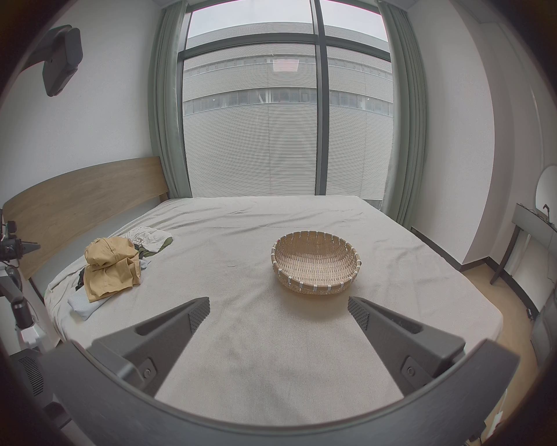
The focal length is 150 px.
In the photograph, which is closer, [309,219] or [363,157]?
[309,219]

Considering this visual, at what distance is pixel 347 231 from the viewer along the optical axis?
2.337 ft

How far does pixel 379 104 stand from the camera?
102.4cm

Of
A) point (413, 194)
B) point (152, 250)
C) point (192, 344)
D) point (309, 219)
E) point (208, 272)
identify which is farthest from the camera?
point (413, 194)

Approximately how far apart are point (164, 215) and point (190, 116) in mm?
1055

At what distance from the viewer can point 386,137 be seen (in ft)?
3.77

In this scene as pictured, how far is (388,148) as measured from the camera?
1.19 metres

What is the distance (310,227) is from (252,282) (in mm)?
441

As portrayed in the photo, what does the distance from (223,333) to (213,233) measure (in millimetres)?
526

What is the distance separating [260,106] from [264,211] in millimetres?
1032

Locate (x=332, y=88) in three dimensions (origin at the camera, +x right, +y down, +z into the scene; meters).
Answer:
(0.486, -1.206, 1.023)

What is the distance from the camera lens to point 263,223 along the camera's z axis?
819 millimetres

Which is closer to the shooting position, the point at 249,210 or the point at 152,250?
the point at 152,250

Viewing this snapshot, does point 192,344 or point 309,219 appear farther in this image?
point 309,219

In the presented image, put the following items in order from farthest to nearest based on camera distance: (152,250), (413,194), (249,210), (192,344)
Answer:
(413,194) > (249,210) > (152,250) > (192,344)

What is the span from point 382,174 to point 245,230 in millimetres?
1444

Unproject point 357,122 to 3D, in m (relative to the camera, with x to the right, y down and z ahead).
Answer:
(0.730, -0.928, 1.131)

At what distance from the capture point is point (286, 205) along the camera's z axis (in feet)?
3.62

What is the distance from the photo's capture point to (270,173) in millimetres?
1439

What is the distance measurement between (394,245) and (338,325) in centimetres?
50.3

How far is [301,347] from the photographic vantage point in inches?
10.11

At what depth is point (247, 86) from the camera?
1099 mm

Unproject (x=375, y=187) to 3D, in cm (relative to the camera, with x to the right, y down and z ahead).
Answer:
(100.0, -36.7, 136.0)
